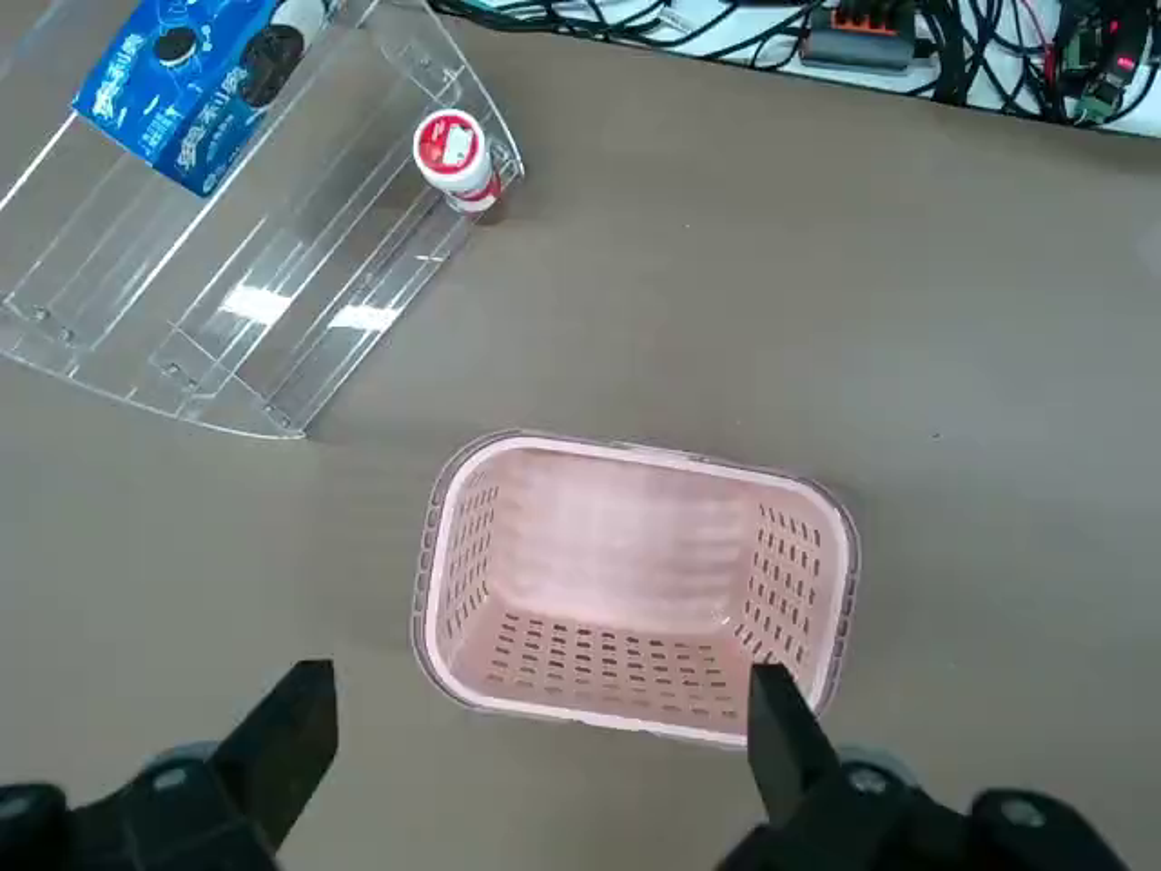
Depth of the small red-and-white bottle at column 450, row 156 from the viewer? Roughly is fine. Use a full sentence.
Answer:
The small red-and-white bottle at column 450, row 156 is at a depth of 20 inches.
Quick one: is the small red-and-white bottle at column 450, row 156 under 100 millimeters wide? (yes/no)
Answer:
Yes.
